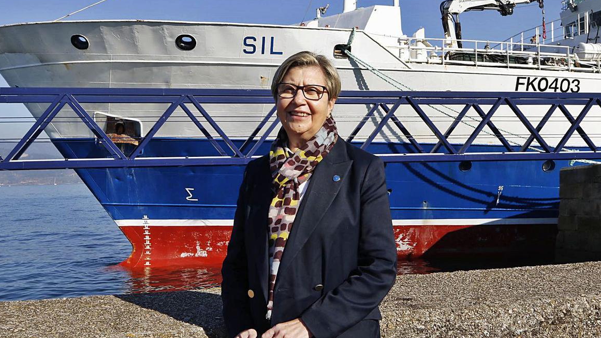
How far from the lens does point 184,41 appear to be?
994 centimetres

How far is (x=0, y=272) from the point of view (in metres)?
14.5

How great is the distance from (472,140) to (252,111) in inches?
149

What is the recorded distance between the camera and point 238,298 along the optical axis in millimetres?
2247

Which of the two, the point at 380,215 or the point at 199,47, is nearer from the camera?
the point at 380,215

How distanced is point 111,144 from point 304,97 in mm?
5851

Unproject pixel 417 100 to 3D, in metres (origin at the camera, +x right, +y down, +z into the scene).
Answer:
(1.77, -1.04, 9.34)

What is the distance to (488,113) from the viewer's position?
8.40 meters

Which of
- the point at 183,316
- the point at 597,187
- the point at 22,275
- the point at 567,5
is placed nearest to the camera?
the point at 183,316

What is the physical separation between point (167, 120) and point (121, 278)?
3145mm

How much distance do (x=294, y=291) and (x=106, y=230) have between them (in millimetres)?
25900

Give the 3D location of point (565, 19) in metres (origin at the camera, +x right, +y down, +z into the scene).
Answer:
(8.43, -4.77, 19.66)

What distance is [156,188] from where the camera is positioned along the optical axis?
10504 mm

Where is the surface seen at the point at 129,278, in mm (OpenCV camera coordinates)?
(-3005, 1925, 10819)

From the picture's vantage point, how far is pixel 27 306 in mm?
3153

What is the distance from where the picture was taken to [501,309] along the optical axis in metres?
2.82

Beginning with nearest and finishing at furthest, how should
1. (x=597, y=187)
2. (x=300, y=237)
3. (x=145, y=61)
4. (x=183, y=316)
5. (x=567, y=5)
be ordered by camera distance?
(x=300, y=237)
(x=183, y=316)
(x=597, y=187)
(x=145, y=61)
(x=567, y=5)

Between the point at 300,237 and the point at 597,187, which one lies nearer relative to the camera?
the point at 300,237

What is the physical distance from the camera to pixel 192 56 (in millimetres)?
10046

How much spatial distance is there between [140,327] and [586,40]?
61.3 feet

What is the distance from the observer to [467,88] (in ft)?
36.0

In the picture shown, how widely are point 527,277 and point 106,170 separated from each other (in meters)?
8.38

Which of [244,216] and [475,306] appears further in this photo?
[475,306]
